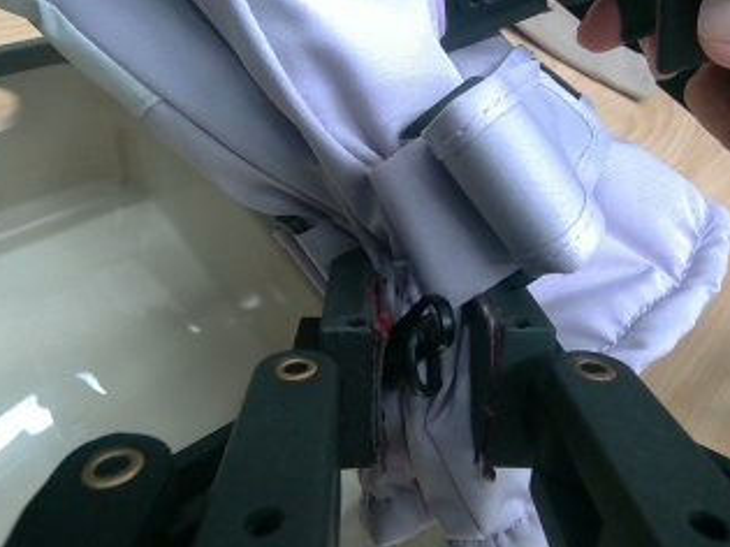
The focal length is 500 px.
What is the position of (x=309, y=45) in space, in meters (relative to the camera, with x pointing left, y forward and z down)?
(0.010, 0.086, -0.039)

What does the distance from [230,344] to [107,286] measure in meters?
0.071

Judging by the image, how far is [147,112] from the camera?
0.098 meters

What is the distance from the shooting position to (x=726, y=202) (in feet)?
1.539

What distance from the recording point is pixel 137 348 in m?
0.246

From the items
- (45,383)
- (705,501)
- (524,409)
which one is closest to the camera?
(705,501)

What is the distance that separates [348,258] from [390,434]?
3.7cm

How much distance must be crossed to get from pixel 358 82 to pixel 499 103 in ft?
0.081

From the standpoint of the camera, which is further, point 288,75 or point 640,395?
point 288,75

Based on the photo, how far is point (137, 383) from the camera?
237 mm

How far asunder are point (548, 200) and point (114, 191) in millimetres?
276

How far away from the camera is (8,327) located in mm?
237

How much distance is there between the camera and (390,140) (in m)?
0.090

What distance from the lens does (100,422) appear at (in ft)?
0.746

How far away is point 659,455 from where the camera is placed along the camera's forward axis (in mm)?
56

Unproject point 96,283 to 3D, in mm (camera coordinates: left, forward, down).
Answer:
(139, 259, 5)

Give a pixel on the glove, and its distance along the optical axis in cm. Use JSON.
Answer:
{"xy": [524, 170], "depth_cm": 8.1}

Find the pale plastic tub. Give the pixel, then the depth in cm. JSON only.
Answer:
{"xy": [52, 297], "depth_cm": 25.0}

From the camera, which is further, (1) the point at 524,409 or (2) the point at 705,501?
(1) the point at 524,409
